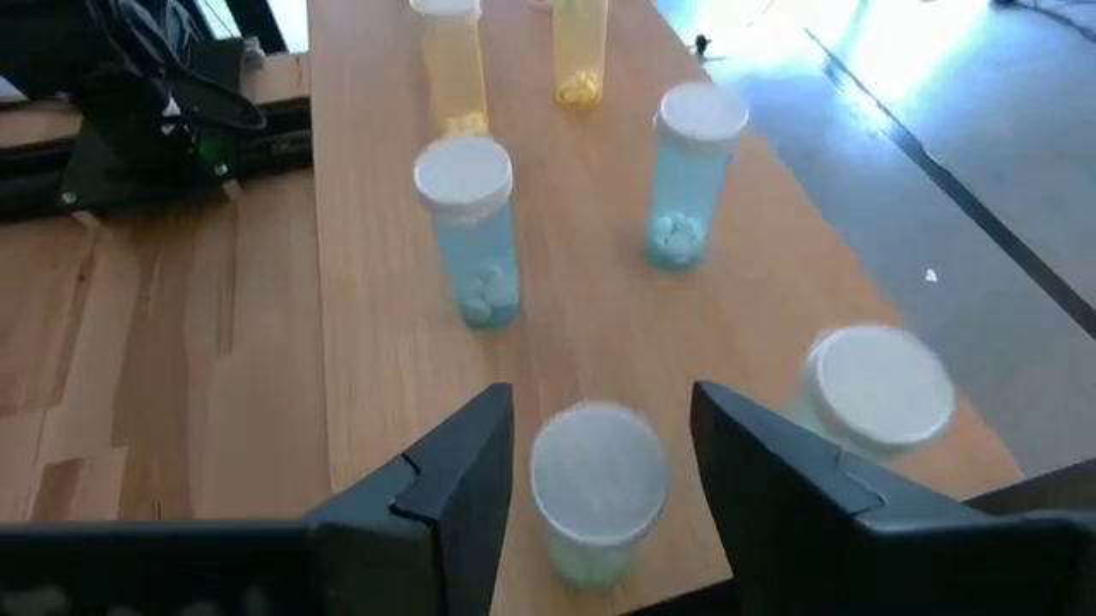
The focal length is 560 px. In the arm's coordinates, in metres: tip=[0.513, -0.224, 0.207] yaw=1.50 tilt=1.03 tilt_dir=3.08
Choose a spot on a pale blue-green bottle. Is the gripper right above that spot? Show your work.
Pale blue-green bottle: at (598, 488)
Where the gripper would land: (613, 401)
Offset right in the image ≈ -0.004 m
Offset up in the image ≈ -0.017 m
Image right, in the arm's axes = (cos(yaw), sin(yaw)) = (cos(1.50), sin(1.50)) = (0.071, 0.997)
Image up, in the arm's axes = (-sin(yaw), cos(yaw)) = (-0.997, 0.071)
Move = offset right * image right + offset up * image up = -0.004 * (0.071, 0.997) + (-0.017) * (-0.997, 0.071) = (0.017, -0.005) m
New position = tip + move = (0.513, -0.224) + (0.017, -0.005) = (0.530, -0.229) m
Distance to move = sqrt(0.017^2 + (-0.005)^2) = 0.018 m
Lined up (within 0.02 m)? 0.018 < 0.02, so yes
